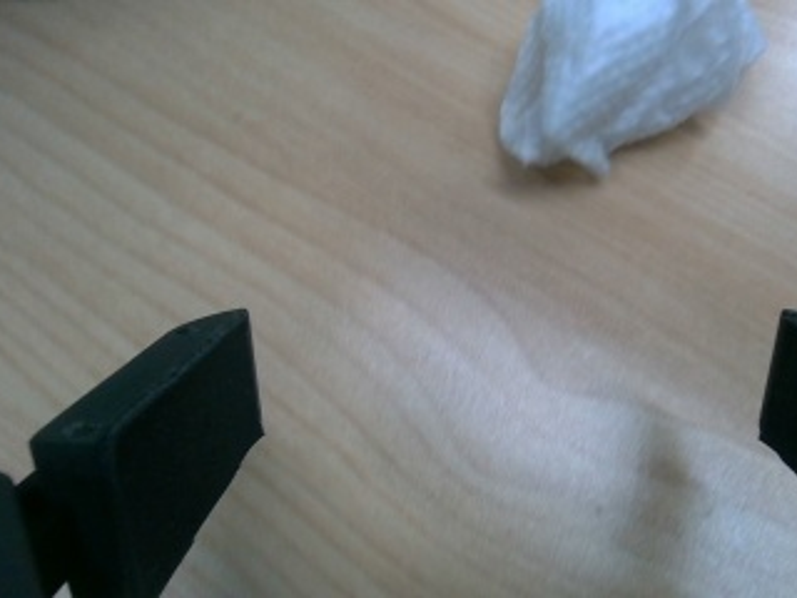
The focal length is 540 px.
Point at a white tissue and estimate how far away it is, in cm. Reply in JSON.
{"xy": [631, 63], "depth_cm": 12.9}
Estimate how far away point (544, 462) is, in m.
0.120
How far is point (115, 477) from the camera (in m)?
0.058
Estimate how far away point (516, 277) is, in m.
0.139
